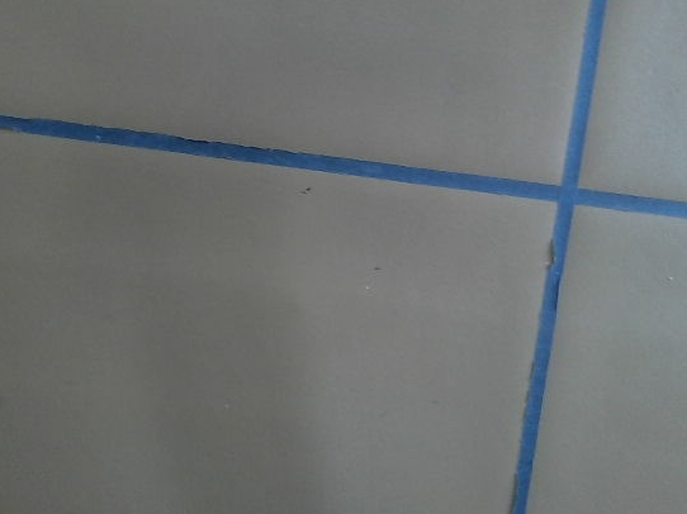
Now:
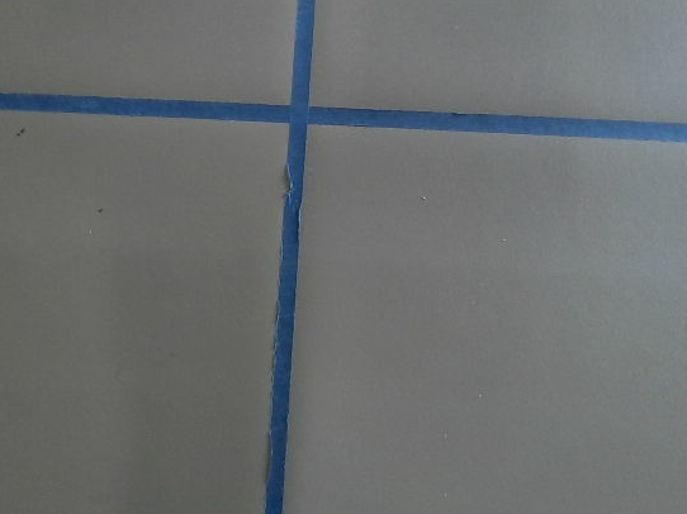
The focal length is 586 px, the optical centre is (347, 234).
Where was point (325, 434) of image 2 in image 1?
[563, 478]
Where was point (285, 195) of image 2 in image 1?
[548, 267]
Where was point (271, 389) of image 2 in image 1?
[521, 437]
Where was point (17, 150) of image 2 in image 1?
[302, 206]
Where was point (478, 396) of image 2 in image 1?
out of view
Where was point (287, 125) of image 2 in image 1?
[555, 204]
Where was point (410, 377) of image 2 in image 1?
[641, 433]
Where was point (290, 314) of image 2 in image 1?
[543, 373]
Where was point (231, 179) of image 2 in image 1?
[500, 249]
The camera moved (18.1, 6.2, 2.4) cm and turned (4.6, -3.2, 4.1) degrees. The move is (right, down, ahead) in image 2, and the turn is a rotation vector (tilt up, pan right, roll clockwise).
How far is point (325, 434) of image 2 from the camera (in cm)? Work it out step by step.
In image 1: (563, 478)
Lens distortion: small
Corrected for the turn = (563, 478) rotated by (-4.6, 3.2, -4.1) degrees = (630, 523)
Parallax in x = 630 - 325 = 305 px
Pixels from centre = 630 - 347 = 283 px
Depth = (focal length * move right - pixels from centre * move ahead) / parallax = (586 * 18.1 - 283 * 2.4) / 305 = (10606.6 - 679.2) / 305 = 9927.4 / 305 = 32.5 cm
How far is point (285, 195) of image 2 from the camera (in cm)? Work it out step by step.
In image 1: (548, 267)
Lens distortion: small
Corrected for the turn = (548, 267) rotated by (-4.6, 3.2, -4.1) degrees = (590, 300)
Parallax in x = 590 - 285 = 305 px
Pixels from centre = 590 - 347 = 243 px
Depth = (focal length * move right - pixels from centre * move ahead) / parallax = (586 * 18.1 - 243 * 2.4) / 305 = (10606.6 - 583.2) / 305 = 10023.4 / 305 = 32.9 cm
